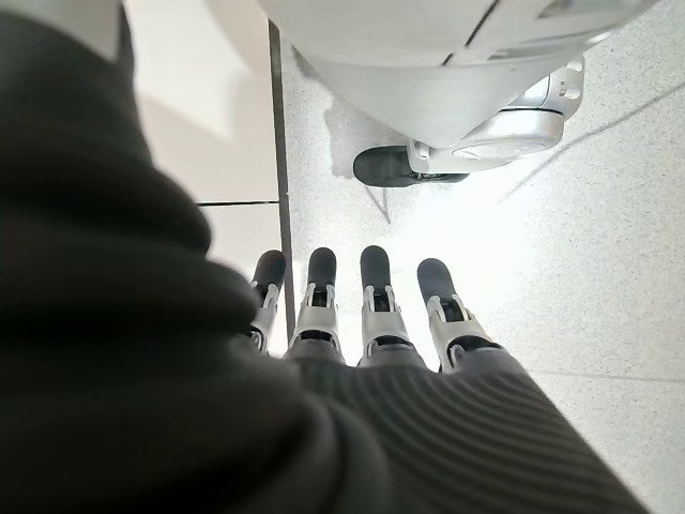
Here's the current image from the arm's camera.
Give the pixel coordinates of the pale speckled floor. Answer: <599, 258>
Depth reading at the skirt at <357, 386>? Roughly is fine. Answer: I can't spot any skirt.
